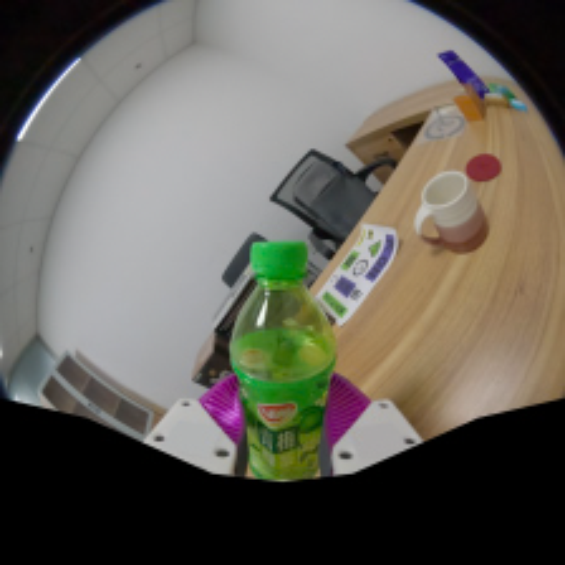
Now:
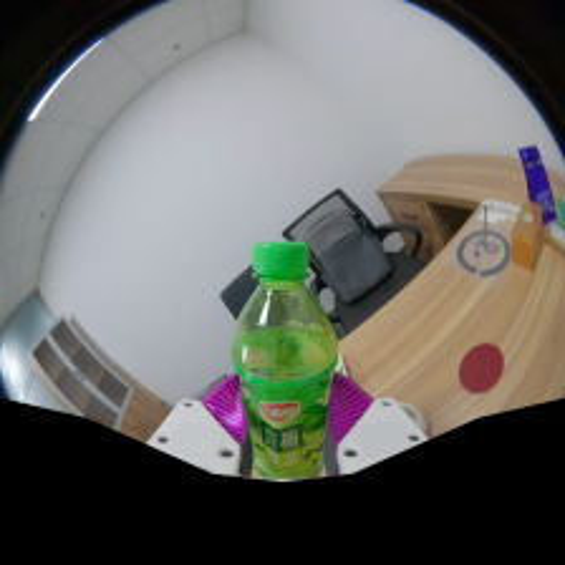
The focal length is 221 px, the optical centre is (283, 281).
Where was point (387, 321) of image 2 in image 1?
[392, 190]
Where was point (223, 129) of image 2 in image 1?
[193, 128]
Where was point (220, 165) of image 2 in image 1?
[197, 159]
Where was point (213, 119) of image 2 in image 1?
[182, 122]
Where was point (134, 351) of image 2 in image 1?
[146, 371]
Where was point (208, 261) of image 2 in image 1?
[202, 252]
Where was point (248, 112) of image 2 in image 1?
[213, 109]
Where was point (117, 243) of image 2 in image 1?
[109, 258]
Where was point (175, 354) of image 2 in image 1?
[188, 362]
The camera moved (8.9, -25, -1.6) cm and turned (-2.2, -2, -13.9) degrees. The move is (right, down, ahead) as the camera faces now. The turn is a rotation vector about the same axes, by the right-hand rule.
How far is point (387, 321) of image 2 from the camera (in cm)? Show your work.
Same point in image 1: (392, 190)
Lens distortion: too large to triangulate
Depth: about 44.3 cm
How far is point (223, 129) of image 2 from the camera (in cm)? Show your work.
Same point in image 1: (193, 128)
Lens distortion: too large to triangulate
Depth: about 121.3 cm
